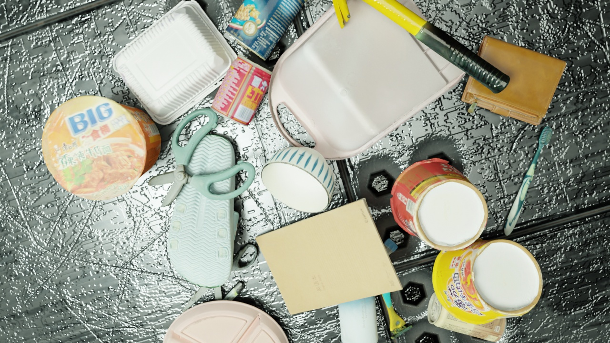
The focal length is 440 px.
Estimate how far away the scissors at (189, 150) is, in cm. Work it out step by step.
Opposite edges: (208, 108), (162, 206)
Actual size across the line of sight ~ 16.8 cm
Size in pixels = sqrt((208 - 162)**2 + (206 - 108)**2) = 108 px
Depth = focal length * actual size / size in pixels = 440 * 16.8 / 108 = 68.4 cm
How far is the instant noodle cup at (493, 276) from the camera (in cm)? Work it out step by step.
Opposite edges: (432, 281), (542, 281)
Actual size across the line of sight ~ 17.0 cm
Size in pixels = 542 - 432 = 110 px
Depth = focal length * actual size / size in pixels = 440 * 17.0 / 110 = 68.0 cm
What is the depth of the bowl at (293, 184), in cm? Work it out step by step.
Opposite edges: (261, 178), (334, 178)
Actual size across the line of sight ~ 11.6 cm
Size in pixels = 334 - 261 = 73 px
Depth = focal length * actual size / size in pixels = 440 * 11.6 / 73 = 69.9 cm
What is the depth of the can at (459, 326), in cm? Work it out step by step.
Opposite edges: (427, 306), (503, 334)
Actual size across the line of sight ~ 13.6 cm
Size in pixels = sqrt((503 - 427)**2 + (334 - 306)**2) = 81 px
Depth = focal length * actual size / size in pixels = 440 * 13.6 / 81 = 73.9 cm
